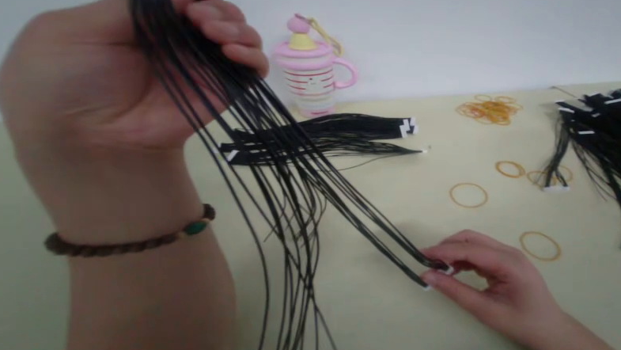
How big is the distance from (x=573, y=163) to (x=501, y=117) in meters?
0.189

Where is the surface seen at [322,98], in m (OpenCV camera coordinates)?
(0.021, -0.190, 0.467)

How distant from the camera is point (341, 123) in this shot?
18.78 inches

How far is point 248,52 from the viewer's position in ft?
0.407

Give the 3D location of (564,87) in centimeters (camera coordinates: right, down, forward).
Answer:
(70.3, -32.1, 48.9)

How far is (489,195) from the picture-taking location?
303mm

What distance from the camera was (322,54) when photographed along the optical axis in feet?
1.319

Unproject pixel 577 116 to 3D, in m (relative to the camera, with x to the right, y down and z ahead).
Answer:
(0.544, -0.152, 0.362)

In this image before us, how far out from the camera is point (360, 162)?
15.11 inches

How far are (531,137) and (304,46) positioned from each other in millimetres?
462

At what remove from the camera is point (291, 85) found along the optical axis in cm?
46.1

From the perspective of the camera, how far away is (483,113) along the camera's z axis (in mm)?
446

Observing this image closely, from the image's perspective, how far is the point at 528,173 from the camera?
31.1cm

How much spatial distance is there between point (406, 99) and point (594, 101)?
0.421 metres

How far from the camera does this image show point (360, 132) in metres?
0.447
